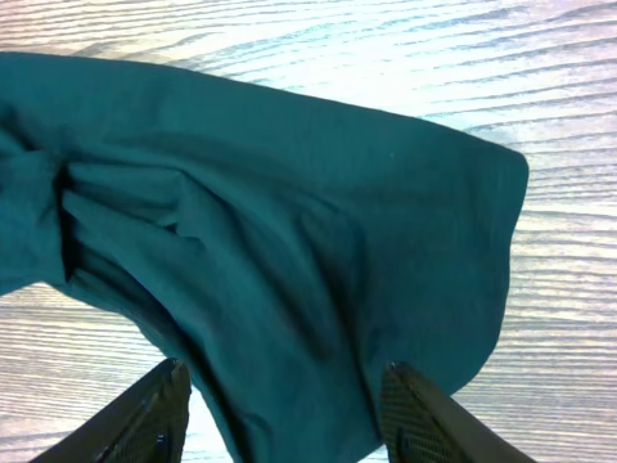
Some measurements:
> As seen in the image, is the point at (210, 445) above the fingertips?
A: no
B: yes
A
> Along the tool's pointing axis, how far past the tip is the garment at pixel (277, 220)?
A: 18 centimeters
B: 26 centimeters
A
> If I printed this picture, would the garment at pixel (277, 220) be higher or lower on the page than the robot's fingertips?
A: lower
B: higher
B
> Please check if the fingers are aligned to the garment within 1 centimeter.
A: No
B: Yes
A
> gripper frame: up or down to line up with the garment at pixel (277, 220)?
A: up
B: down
B
